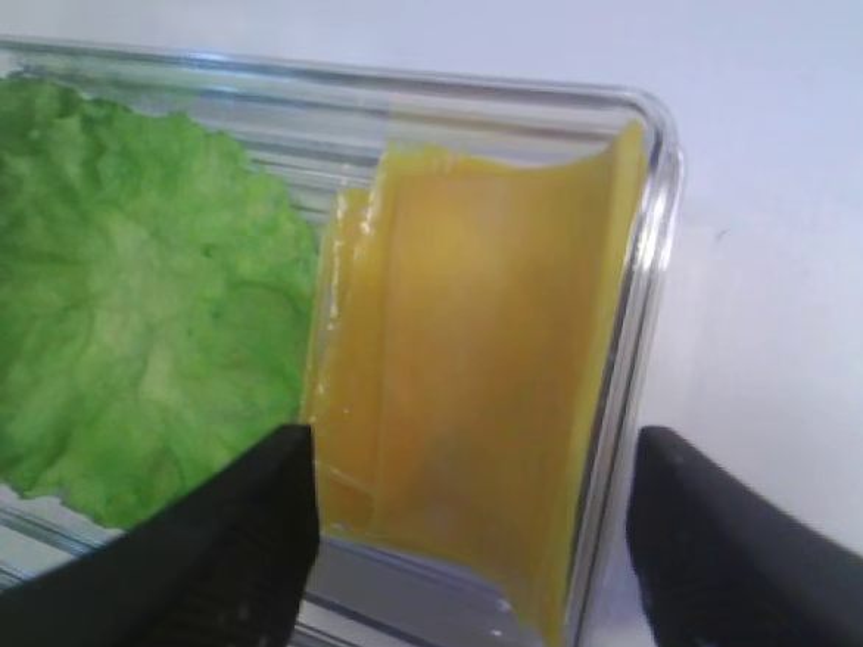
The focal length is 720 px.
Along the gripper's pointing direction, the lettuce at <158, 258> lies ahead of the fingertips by 9.7cm.
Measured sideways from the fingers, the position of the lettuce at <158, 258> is 9.0cm left.
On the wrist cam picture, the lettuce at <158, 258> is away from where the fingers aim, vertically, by 1.1cm up.
